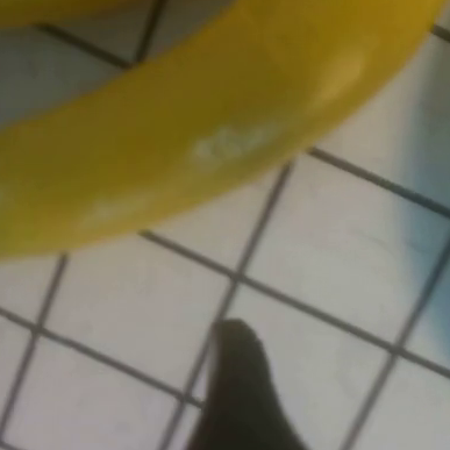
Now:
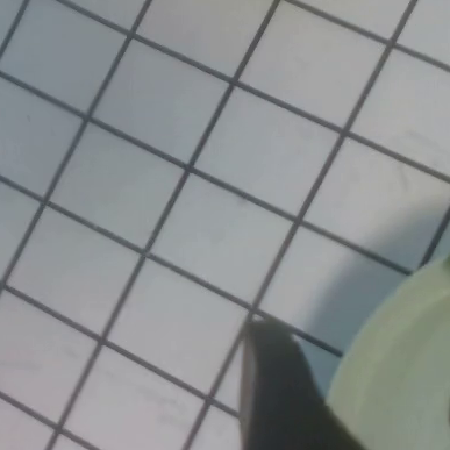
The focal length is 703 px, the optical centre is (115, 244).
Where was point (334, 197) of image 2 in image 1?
out of view
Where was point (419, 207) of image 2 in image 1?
out of view
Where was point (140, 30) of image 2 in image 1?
out of view
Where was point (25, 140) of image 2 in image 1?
out of view
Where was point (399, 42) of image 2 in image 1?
out of view
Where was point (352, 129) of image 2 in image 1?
out of view
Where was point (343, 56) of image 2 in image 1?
out of view
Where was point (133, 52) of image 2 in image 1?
out of view
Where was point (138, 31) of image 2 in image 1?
out of view
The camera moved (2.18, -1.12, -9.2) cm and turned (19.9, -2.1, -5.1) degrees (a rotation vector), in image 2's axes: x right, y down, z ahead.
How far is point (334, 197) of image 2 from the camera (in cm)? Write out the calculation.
In image 1: out of view, so can't triangulate
Estimated depth ≈ 29.3 cm
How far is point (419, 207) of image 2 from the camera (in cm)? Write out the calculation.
In image 1: out of view, so can't triangulate
Estimated depth ≈ 28.8 cm
